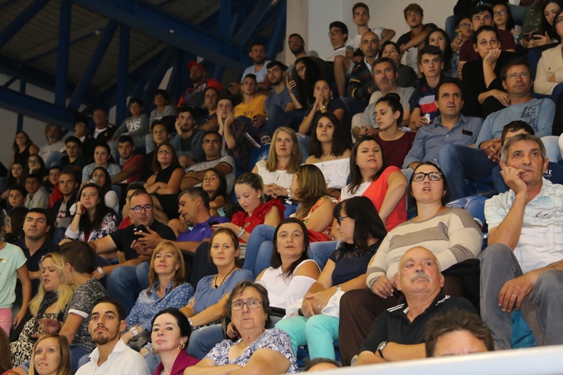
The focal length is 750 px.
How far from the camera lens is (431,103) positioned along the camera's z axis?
17.7 feet

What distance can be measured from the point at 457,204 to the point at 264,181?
73.3 inches

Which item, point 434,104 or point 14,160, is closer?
point 434,104

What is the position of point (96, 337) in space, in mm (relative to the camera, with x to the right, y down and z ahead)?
(-922, 747, 3734)

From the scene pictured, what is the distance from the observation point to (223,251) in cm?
395

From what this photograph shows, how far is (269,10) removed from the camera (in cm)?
1020

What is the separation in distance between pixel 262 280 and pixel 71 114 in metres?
7.46

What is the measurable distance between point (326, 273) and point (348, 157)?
1.54 metres

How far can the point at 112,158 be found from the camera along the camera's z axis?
24.6 ft

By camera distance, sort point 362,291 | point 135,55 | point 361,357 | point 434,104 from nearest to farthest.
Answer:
1. point 361,357
2. point 362,291
3. point 434,104
4. point 135,55

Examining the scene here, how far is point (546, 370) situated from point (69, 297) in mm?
4029

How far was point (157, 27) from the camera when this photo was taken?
7.63m

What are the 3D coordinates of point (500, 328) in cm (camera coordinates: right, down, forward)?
(77, 50, 263)

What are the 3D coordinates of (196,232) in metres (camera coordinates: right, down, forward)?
(-0.55, 0.29, 4.84)

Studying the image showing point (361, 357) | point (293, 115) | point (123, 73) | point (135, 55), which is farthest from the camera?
point (135, 55)

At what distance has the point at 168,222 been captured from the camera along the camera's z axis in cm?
533

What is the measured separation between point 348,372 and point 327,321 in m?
2.33

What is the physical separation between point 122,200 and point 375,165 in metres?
3.05

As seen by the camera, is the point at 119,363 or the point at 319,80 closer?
the point at 119,363

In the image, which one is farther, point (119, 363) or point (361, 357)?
point (119, 363)

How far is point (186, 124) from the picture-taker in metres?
6.87

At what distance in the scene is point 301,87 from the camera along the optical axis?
21.3 ft

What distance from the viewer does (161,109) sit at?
8.28 metres
